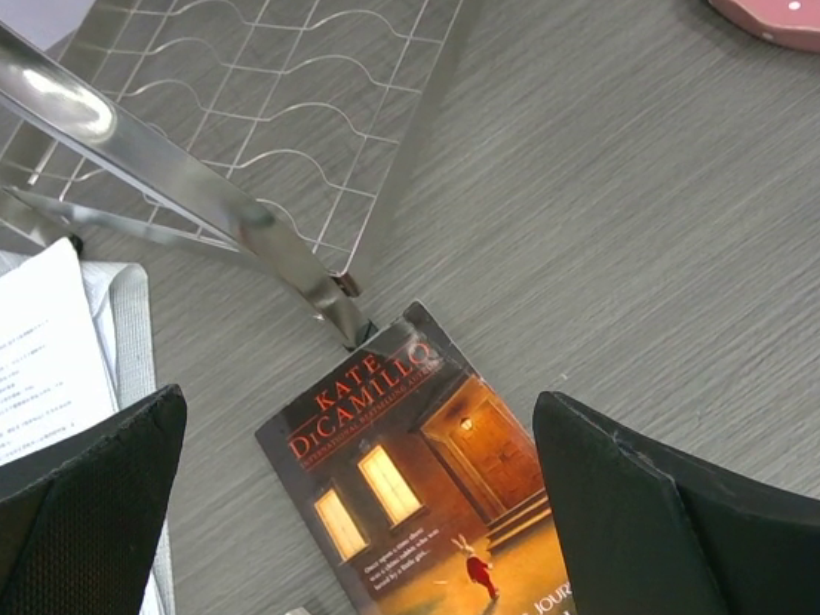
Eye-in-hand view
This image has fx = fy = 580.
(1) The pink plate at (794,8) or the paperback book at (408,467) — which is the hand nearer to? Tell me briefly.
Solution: the paperback book
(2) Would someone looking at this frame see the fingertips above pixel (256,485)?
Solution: yes
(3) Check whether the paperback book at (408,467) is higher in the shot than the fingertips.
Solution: no
